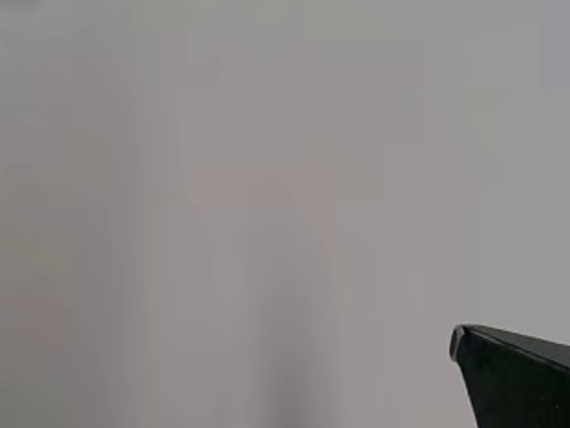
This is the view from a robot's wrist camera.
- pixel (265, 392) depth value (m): 0.171
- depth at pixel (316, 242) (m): 0.200
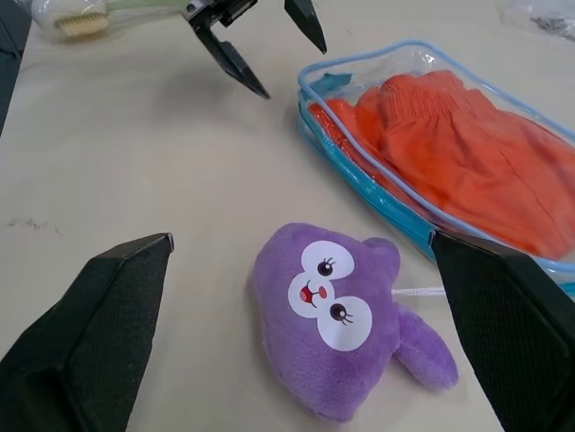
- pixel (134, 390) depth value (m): 0.076
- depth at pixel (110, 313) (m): 0.066
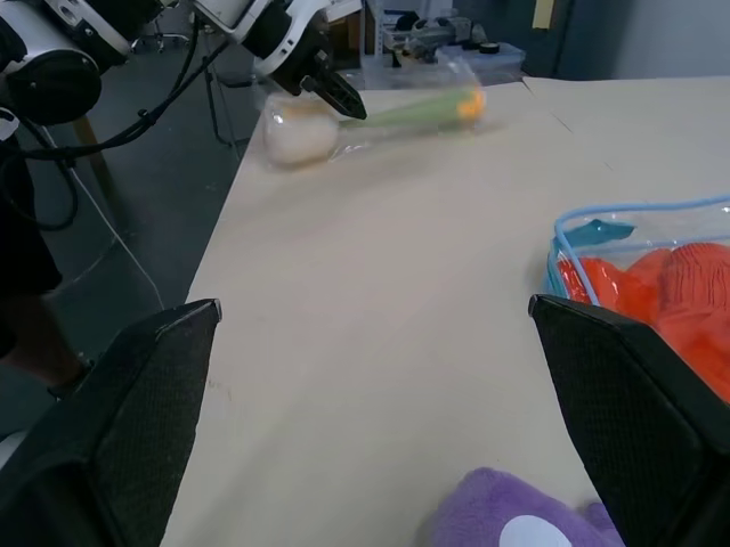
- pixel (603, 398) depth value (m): 0.074
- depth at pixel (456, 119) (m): 0.560
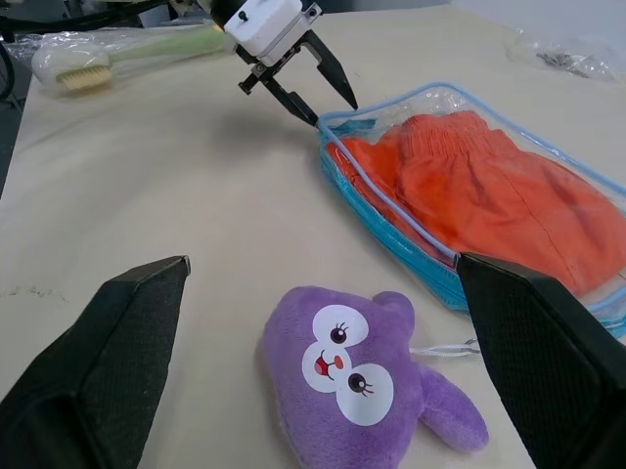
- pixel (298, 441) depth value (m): 0.158
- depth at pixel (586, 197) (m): 0.290
